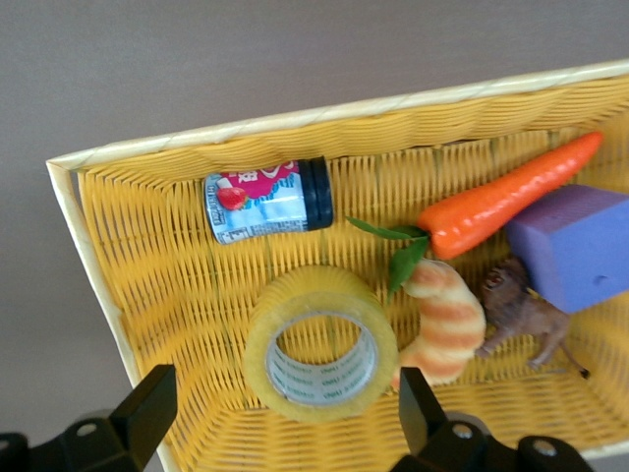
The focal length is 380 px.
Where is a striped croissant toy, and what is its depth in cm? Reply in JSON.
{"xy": [446, 330], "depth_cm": 28.9}
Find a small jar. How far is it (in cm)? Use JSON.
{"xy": [267, 200], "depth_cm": 23.7}
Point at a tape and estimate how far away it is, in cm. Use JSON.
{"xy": [320, 287], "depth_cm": 26.6}
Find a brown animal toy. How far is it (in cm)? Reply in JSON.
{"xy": [522, 310], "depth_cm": 28.8}
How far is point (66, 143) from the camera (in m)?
0.272
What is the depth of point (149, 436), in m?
0.126
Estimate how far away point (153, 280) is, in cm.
27.9
